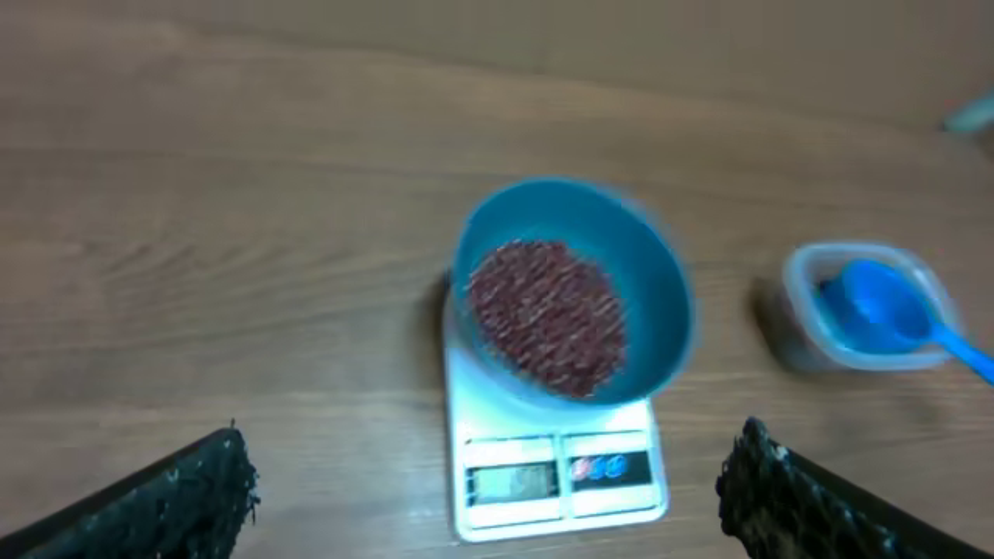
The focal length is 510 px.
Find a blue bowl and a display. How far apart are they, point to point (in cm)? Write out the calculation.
Blue bowl: at (564, 210), depth ≈ 38.9 cm
Display: at (505, 483), depth ≈ 33.6 cm
Offset in the image plane ≈ 19.5 cm
Depth offset = 38.9 - 33.6 = 5.3 cm
Distance = √(offset in the image plane² + depth offset²) = √(19.5² + 5.3²) = 20.2 cm
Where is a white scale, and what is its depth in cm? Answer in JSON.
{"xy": [556, 468], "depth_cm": 34.9}
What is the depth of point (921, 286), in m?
0.466
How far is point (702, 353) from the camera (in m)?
0.448
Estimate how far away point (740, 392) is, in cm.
43.9
